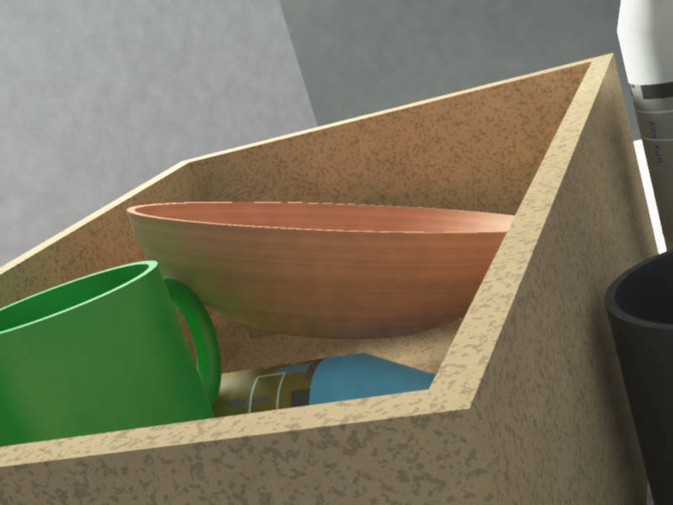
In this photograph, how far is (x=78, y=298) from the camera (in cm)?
38.8

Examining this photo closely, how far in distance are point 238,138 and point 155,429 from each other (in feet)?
11.88

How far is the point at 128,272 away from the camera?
379mm

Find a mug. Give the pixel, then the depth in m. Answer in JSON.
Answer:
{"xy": [105, 357], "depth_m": 0.323}

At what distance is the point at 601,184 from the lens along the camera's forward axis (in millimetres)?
388

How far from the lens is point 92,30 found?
3.35 meters

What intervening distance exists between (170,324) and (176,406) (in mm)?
28

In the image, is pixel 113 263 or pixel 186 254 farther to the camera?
pixel 113 263

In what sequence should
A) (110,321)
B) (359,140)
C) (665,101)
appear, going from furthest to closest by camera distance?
(359,140), (665,101), (110,321)

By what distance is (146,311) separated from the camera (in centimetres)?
33.6

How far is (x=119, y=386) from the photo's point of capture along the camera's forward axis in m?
0.33

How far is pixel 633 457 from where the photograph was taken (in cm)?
33.9

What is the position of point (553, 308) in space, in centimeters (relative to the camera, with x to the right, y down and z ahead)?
(5.6, 1.4, 26.1)

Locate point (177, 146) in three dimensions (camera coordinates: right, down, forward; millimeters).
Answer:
(-565, -374, 3585)

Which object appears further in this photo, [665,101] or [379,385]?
[665,101]

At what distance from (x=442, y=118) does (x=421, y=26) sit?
0.33m

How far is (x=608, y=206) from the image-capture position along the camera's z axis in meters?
0.39

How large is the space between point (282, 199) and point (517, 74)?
33.2 centimetres
